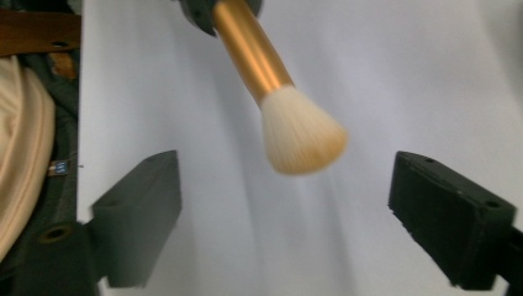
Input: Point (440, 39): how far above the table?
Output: Its height is 0.0 centimetres.
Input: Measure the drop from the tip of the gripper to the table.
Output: The drop is 4.9 centimetres.
